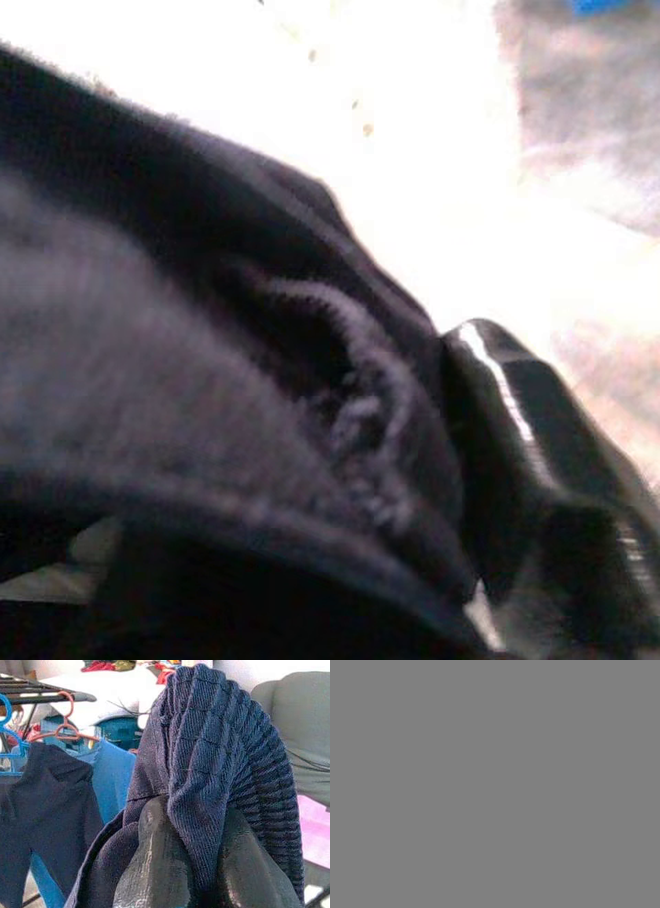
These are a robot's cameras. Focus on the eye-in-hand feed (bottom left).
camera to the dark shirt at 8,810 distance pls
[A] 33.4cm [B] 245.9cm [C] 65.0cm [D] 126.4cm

C

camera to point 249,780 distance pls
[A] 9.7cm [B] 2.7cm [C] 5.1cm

A

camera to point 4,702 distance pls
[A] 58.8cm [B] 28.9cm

A

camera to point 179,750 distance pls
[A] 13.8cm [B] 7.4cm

B

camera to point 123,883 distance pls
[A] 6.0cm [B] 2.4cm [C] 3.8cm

A

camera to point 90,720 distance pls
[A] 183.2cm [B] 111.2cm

B

